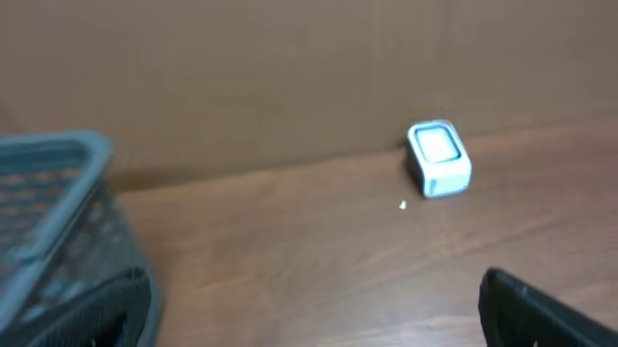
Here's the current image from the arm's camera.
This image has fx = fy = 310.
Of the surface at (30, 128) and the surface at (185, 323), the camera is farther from the surface at (30, 128).
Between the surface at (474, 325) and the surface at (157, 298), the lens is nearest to the surface at (474, 325).
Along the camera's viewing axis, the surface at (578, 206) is 55 cm out.
